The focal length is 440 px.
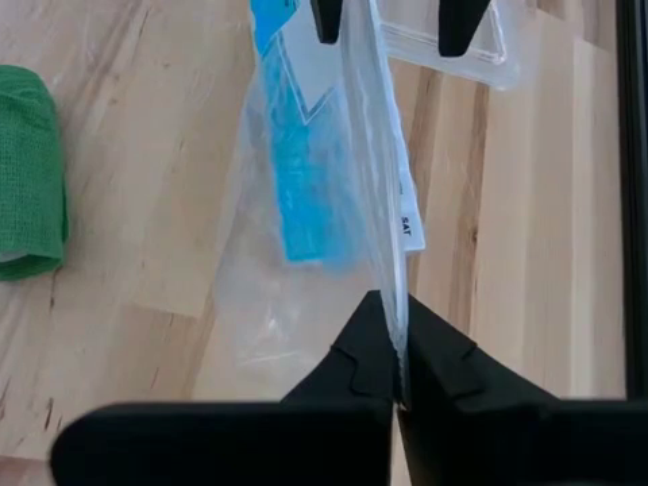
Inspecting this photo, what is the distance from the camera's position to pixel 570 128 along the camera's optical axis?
1.239ft

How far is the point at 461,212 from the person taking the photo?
325 millimetres

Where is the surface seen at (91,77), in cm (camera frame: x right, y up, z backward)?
(-14.4, 10.2, -27.6)

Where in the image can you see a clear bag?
(344, 203)

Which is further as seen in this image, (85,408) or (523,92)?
(523,92)

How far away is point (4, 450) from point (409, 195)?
0.26 meters

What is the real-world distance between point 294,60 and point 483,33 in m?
0.20

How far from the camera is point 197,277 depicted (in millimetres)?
264

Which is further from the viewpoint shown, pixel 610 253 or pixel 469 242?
pixel 610 253

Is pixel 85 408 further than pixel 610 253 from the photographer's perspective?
No

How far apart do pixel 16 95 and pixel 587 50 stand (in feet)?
1.52

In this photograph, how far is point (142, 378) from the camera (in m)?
0.24

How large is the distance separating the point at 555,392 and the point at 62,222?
33.4 cm

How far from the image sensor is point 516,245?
1.087 feet

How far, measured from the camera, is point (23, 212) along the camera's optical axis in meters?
0.21

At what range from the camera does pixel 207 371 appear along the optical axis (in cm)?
25.3

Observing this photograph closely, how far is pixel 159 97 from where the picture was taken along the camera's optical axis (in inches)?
11.19

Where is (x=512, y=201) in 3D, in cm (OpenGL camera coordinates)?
(14.9, 3.3, -34.0)
